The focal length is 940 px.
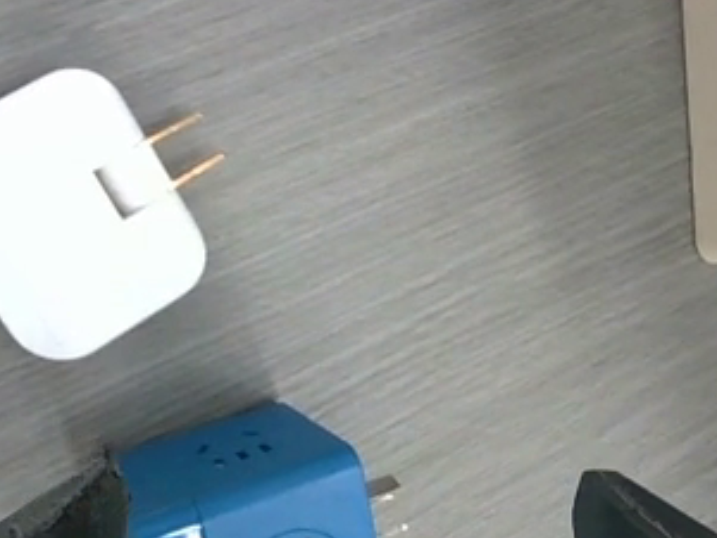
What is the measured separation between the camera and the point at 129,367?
0.871 ft

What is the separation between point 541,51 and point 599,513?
0.210 m

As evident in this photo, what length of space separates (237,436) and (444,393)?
8.1 centimetres

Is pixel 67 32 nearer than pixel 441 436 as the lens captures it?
Yes

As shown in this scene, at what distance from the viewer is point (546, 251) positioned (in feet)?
1.050

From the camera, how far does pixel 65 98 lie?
0.781 feet

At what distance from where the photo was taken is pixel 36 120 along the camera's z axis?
235mm

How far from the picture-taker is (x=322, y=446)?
23.8cm

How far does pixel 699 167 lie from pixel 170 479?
0.722ft

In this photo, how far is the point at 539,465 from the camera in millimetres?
328

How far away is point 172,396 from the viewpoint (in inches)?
10.68

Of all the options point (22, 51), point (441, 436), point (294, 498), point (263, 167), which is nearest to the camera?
point (294, 498)

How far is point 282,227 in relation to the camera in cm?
28.1

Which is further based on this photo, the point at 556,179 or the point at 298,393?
the point at 556,179

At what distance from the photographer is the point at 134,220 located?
248 millimetres

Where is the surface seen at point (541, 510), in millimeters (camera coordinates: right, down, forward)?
(66, 87, 330)

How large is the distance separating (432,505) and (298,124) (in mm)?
133

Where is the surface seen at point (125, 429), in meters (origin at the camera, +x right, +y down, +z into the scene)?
(-0.067, 0.046, 0.266)

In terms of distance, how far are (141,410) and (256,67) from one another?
10.3 cm

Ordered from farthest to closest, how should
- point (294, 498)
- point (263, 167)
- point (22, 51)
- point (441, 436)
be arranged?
point (441, 436) → point (263, 167) → point (22, 51) → point (294, 498)

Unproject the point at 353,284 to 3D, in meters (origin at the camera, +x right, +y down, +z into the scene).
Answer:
(-0.001, 0.005, 0.292)

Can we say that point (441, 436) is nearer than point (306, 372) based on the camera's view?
No

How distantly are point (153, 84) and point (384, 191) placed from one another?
0.249 feet
